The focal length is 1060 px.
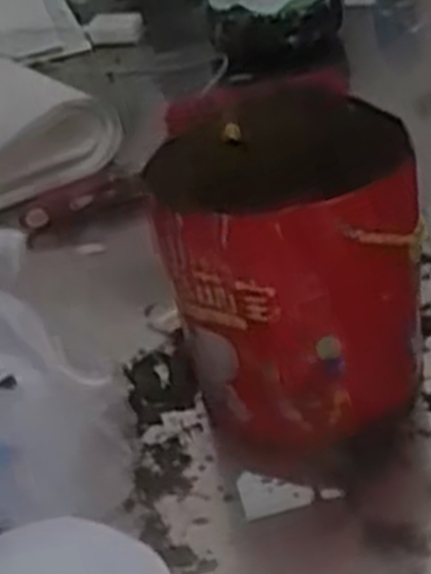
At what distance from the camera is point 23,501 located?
2.023ft

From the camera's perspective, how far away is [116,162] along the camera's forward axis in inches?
40.86

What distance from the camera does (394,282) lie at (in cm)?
65.8

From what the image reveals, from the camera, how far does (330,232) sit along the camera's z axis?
0.600 metres

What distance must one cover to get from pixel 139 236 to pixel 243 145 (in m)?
0.255

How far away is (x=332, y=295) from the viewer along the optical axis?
634 mm

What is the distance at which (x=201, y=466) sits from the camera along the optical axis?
70.8 cm

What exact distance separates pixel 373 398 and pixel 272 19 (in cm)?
62.1

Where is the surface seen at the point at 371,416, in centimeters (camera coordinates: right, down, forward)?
(10.5, 8.7, 70.6)

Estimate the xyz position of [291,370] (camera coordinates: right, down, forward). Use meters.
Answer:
(0.048, 0.053, 0.674)

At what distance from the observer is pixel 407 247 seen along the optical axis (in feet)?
2.134

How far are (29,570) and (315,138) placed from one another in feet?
1.096

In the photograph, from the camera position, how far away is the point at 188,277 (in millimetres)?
646

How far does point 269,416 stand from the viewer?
697 millimetres

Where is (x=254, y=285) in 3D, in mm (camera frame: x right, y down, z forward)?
(23, -1, 633)

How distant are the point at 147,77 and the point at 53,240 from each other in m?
0.344

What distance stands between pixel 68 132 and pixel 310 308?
47.8 centimetres
